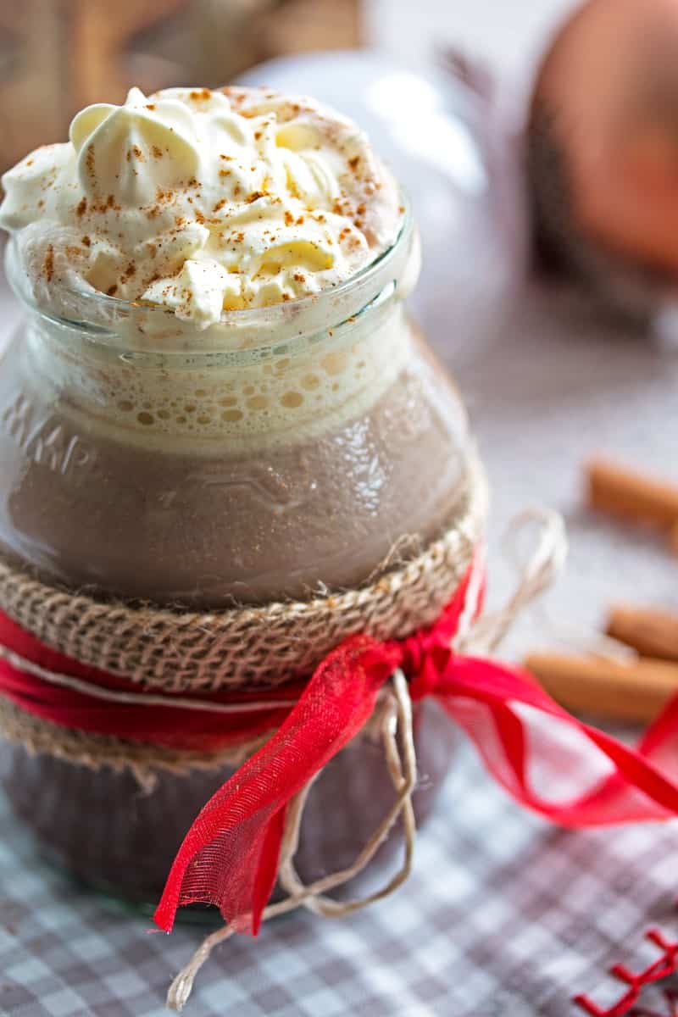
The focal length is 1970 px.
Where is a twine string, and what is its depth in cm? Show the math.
Pixel: (394, 758)
Edges: (179, 1007), (561, 519)
Size in pixels = sqrt((561 - 179)^2 + (1007 - 519)^2) = 620 px
Actual size: about 10.6 cm
Distance from the camera = focal length * actual size / size in pixels = 1970 * 10.6 / 620 = 33.7 cm
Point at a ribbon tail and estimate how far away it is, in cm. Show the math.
Pixel: (268, 790)
Edges: (169, 930), (375, 641)
Size in pixels = sqrt((375 - 169)^2 + (930 - 641)^2) = 355 px
Actual size: about 5.8 cm
Distance from the camera = focal length * actual size / size in pixels = 1970 * 5.8 / 355 = 32.2 cm
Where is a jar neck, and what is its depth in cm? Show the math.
Pixel: (224, 380)
Edges: (41, 383), (401, 368)
Size in pixels = sqrt((401 - 41)^2 + (383 - 368)^2) = 360 px
Actual size: about 5.7 cm
Distance from the camera = focal length * actual size / size in pixels = 1970 * 5.7 / 360 = 31.2 cm
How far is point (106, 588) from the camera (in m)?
0.316
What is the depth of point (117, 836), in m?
0.345
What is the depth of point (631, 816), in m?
0.370
